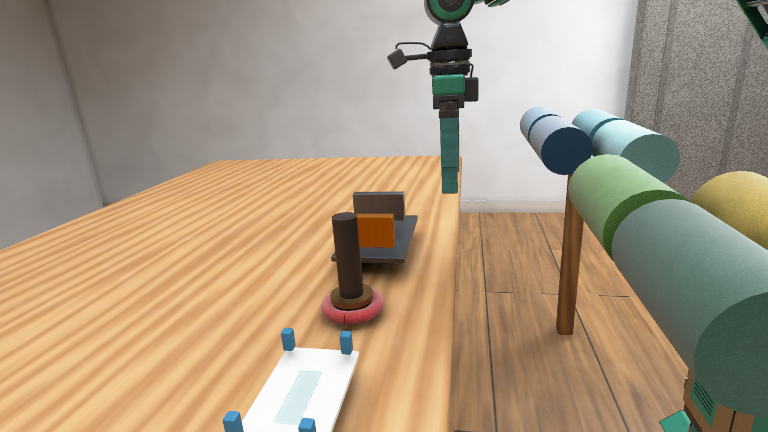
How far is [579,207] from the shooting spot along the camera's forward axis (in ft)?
2.374

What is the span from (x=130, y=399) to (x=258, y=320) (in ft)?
0.627

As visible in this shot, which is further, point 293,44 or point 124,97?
point 124,97

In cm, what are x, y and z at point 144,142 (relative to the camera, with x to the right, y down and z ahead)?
(-194.5, -59.7, 356.8)

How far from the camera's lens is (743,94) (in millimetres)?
2531

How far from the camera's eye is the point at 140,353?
0.601 metres

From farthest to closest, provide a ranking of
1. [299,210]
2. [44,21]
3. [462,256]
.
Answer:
1. [44,21]
2. [462,256]
3. [299,210]

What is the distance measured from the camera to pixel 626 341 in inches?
68.16

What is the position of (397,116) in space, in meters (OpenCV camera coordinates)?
(0.096, -0.711, 3.140)

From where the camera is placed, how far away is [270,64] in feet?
10.413

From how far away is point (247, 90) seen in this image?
3.269m

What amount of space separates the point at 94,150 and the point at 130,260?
134.47 inches

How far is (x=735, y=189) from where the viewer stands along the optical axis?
57.9cm

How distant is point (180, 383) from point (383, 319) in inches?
10.85

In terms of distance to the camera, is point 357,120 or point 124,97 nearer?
point 357,120

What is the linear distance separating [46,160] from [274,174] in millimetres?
2788

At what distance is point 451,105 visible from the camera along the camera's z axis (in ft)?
2.103

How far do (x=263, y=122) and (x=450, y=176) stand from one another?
2912 millimetres

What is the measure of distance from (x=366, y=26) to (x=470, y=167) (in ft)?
3.963

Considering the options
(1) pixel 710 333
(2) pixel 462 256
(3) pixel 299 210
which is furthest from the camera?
(2) pixel 462 256

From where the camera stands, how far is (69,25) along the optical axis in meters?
3.343

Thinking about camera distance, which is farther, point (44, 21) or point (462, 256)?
point (44, 21)

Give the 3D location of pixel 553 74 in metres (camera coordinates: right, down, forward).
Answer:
(1.107, -0.924, 2.870)
